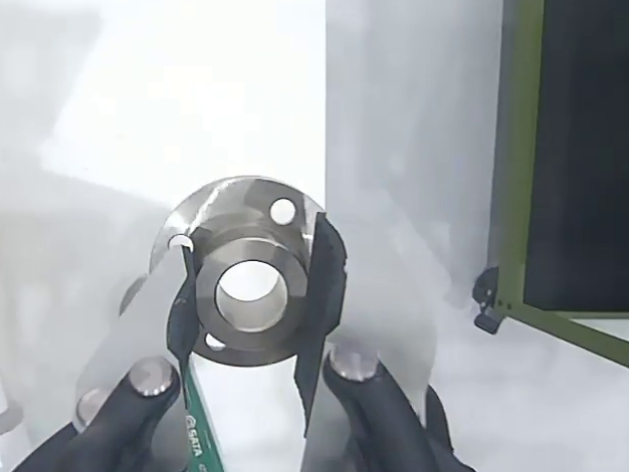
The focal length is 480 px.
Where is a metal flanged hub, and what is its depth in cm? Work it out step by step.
Pixel: (251, 221)
Edges: (215, 360), (245, 177)
Size in pixels = sqrt((245 - 215)^2 + (360 - 177)^2) = 185 px
Real size: about 5.1 cm
Distance = focal length * real size / size in pixels = 480 * 5.1 / 185 = 13.2 cm
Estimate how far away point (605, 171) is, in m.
0.729
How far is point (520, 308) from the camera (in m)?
0.732
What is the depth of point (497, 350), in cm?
92.0
